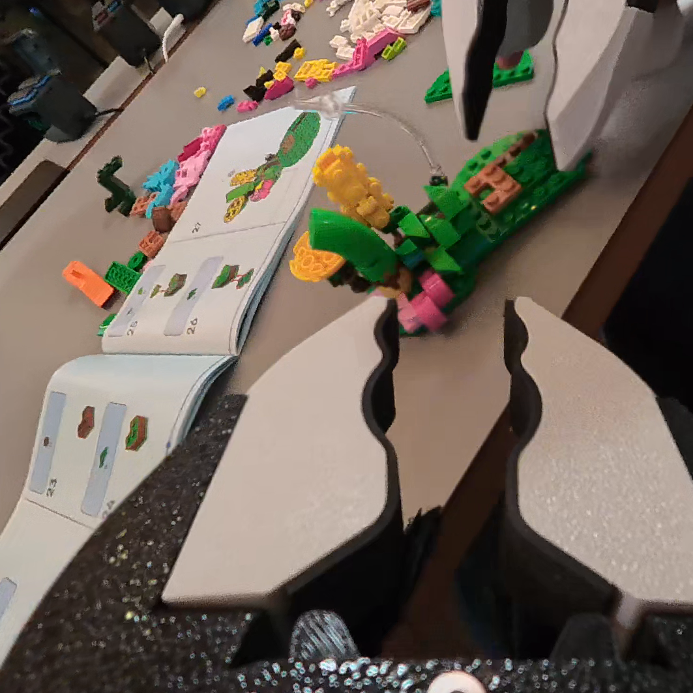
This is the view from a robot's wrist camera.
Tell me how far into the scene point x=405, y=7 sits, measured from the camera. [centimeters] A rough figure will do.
35 cm or so.
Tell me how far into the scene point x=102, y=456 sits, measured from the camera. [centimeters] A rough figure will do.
29 cm or so.
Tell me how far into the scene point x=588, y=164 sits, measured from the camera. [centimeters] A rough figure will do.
20 cm or so.
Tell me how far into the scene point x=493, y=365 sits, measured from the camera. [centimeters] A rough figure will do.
19 cm or so.
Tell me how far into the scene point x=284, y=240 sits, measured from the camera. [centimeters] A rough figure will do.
30 cm or so.
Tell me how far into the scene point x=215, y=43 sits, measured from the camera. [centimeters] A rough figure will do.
55 cm or so.
